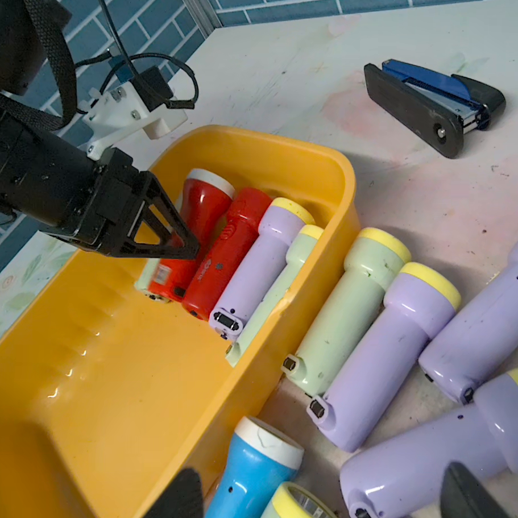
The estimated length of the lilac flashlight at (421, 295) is 12.0 centimetres.
